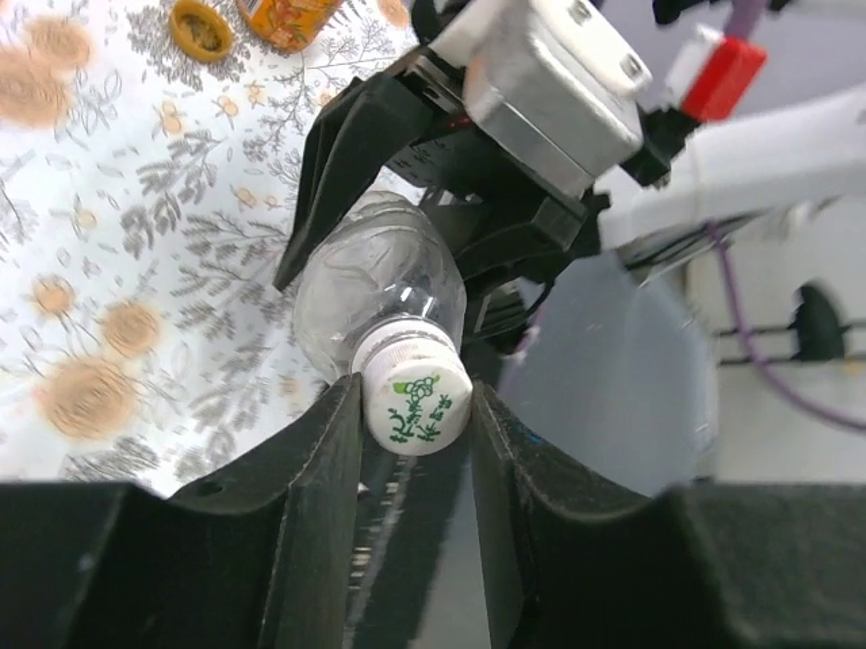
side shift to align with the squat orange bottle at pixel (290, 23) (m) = left by 0.098
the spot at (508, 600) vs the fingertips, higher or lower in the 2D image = lower
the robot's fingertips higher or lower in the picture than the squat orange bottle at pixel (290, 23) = lower
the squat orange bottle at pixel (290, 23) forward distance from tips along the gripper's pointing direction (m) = 0.337
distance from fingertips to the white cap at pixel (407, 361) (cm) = 1.9
